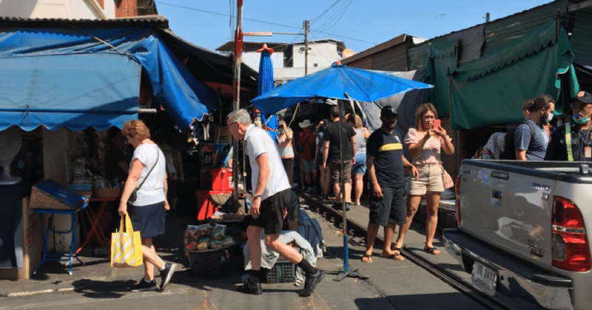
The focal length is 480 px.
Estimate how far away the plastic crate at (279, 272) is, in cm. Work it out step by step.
Endpoints: (266, 274), (295, 274)
Actual span ≈ 32.8 cm
Span in the image = 295 − 266 = 29 px
Depth = focal length × actual span ÷ span in the image = 480 × 32.8 ÷ 29 = 542.9 cm
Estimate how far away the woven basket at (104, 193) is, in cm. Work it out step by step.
Endpoints: (92, 192), (120, 192)
Actual span ≈ 39.0 cm
Span in the image = 120 − 92 = 28 px
Depth = focal length × actual span ÷ span in the image = 480 × 39.0 ÷ 28 = 668.6 cm
